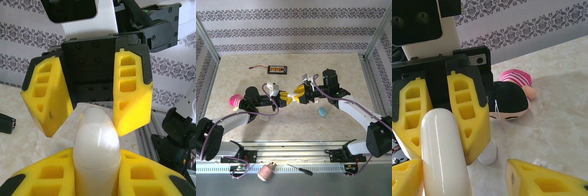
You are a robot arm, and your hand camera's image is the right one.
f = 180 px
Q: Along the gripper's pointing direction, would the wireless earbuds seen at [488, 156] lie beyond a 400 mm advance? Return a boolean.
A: False
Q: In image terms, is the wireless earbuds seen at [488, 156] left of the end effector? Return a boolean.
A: False
